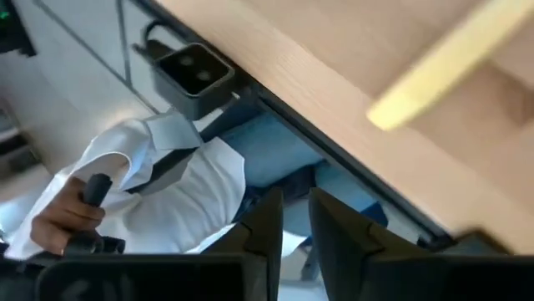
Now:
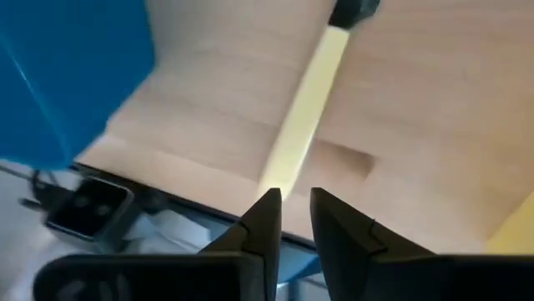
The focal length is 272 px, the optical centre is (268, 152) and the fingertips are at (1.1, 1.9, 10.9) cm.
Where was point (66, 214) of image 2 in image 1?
[170, 65]
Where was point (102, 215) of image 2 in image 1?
[202, 80]
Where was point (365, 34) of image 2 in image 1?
out of view
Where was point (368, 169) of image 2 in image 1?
[526, 117]
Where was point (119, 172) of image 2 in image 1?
[222, 48]
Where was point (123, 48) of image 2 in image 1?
out of view
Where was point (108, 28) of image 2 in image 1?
out of view
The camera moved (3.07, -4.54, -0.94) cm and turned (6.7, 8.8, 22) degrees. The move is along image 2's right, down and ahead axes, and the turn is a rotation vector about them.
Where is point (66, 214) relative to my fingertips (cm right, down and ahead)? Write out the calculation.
Match in image 1: (170, 65)
Lens distortion: small
Corrected for the turn = (170, 65) rotated by (-6.7, -8.8, -22) degrees = (102, 146)
Disparity in y = 146 − 214 = -68 px
Pixels from centre = 146 − 152 = -6 px
Depth = (focal length × move down − pixels from centre × move ahead) / disparity = (272 × (-4.54) − (-6) × (-0.94)) / (-68) = (-1234.88 − 5.64) / (-68) = -1240.52 / (-68) = 18.2 cm
Right of the camera ≈ -13.7 cm
Down from the camera ≈ 4.2 cm
From the fingertips = (right, down, depth) − fingertips = (-13.7, 4.2, 18.2) − (1.1, 1.9, 10.9) = (-14.8, 2.3, 7.3) cm
Between the fingers? no
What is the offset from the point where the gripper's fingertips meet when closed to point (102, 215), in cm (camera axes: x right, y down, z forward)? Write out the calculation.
Match in image 1: (202, 80)
Lens distortion: small
Corrected for the turn = (202, 80) rotated by (-6.7, -8.8, -22) degrees = (141, 148)
Disparity in y = 148 − 215 = -67 px
Pixels from centre = 148 − 152 = -4 px
Depth = (focal length × move down − pixels from centre × move ahead) / disparity = (272 × (-4.54) − (-4) × (-0.94)) / (-67) = (-1234.88 − 3.76) / (-67) = -1238.64 / (-67) = 18.5 cm
Right of the camera ≈ -11.5 cm
Down from the camera ≈ 4.3 cm
From the fingertips = (right, down, depth) − fingertips = (-11.5, 4.3, 18.5) − (1.1, 1.9, 10.9) = (-12.6, 2.4, 7.6) cm
Between the fingers? no
